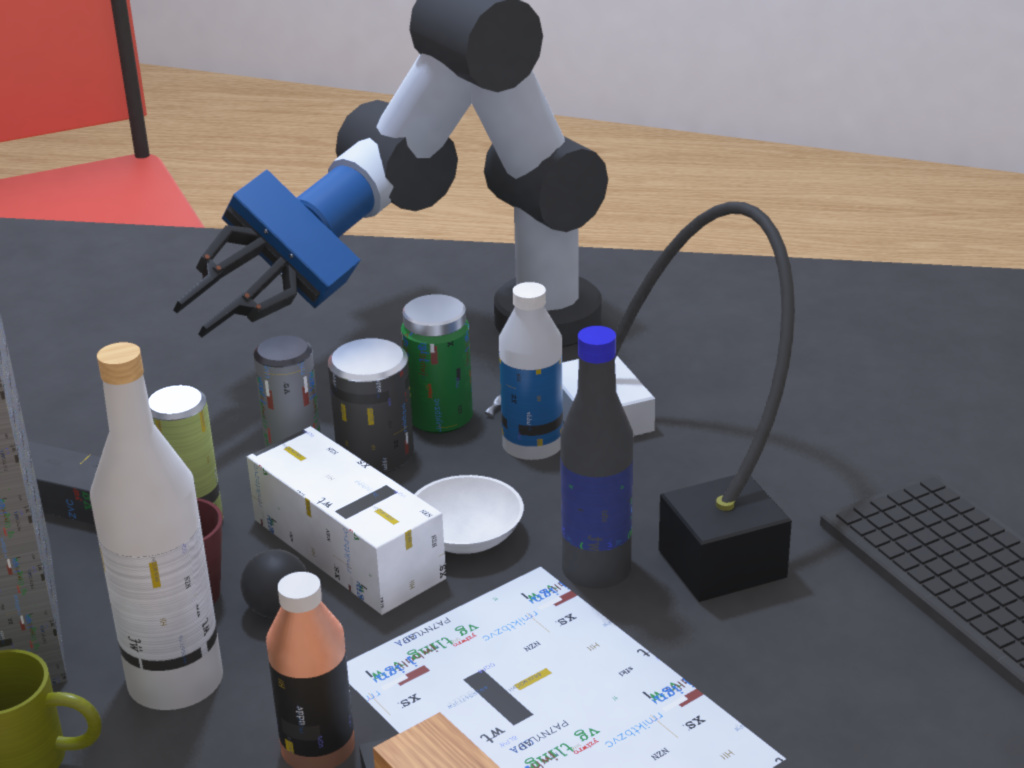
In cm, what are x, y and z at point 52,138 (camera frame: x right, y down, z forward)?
(-121.8, -65.1, 437.5)

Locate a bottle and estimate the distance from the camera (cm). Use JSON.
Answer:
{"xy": [152, 548], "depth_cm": 120.9}

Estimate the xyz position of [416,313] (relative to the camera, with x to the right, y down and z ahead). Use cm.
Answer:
(-9.1, -6.7, 156.5)

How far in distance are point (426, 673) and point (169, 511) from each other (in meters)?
0.256

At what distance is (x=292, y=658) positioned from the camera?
1172 millimetres

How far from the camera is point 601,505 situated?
53.47 inches

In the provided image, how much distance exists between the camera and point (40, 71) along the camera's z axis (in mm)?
2957

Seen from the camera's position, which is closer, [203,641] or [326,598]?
[203,641]

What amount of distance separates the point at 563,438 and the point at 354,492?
194 millimetres

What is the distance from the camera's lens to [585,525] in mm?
1371

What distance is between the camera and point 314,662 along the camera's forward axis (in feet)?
3.853

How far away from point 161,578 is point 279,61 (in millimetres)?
3617

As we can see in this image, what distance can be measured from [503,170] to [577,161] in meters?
0.081

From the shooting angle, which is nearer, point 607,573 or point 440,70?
point 607,573

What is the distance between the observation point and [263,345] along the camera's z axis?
4.929ft

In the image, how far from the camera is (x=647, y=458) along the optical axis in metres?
1.569

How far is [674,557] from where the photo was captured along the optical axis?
1412 mm

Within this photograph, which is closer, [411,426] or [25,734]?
[25,734]
